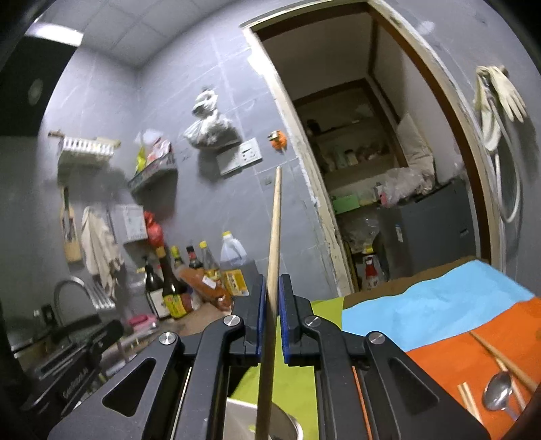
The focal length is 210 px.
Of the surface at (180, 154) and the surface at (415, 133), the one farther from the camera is the surface at (415, 133).
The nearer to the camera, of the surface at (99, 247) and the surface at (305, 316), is the surface at (305, 316).
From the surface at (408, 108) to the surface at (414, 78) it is 12.8 inches.
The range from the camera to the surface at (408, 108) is 42.9 inches.
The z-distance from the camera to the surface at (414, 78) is 31.4 inches.
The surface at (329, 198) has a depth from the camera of 28.5 inches.
